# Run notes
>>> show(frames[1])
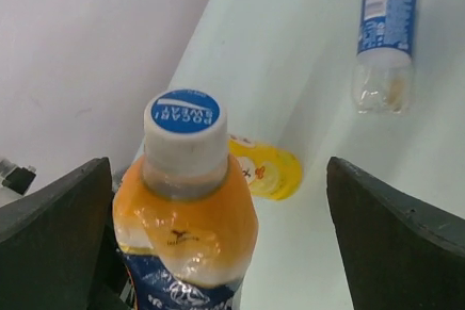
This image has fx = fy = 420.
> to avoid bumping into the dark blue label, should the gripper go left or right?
Left.
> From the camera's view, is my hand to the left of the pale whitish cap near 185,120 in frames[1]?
No.
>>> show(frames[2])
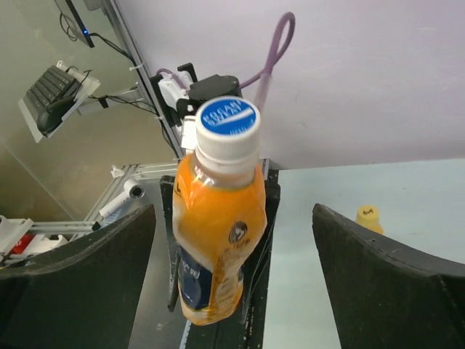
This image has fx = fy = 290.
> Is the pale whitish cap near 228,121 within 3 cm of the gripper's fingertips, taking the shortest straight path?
No.
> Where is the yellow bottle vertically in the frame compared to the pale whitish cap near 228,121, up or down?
Down.
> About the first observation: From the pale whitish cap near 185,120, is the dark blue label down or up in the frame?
Up.
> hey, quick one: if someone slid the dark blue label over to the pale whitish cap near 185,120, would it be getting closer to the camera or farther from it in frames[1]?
Closer.
